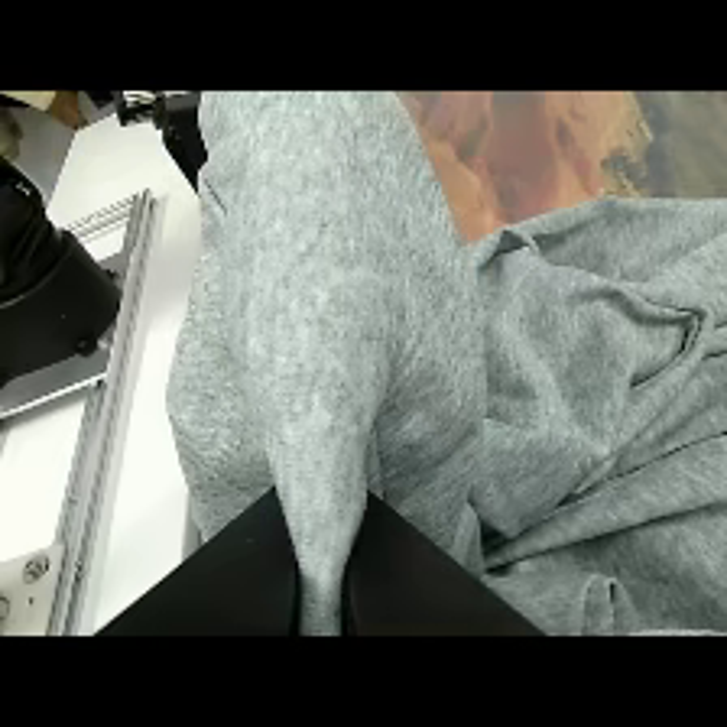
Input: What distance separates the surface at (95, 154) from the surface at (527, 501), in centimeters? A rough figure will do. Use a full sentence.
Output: A string stretched from the surface at (95, 154) to the surface at (527, 501) would measure 96 centimeters.
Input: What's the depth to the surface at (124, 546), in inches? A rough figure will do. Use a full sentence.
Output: The surface at (124, 546) appears at a camera distance of 20 inches.
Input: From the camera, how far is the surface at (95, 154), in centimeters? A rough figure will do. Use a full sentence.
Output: The distance between the lens and the surface at (95, 154) is 110 centimeters.
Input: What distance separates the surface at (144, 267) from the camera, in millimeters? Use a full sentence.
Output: Relative to the camera, the surface at (144, 267) sits at a depth of 783 millimeters.
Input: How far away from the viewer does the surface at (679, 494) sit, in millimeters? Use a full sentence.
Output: In this image, the depth of the surface at (679, 494) is roughly 352 millimeters.
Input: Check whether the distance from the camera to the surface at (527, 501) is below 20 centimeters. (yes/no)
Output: no
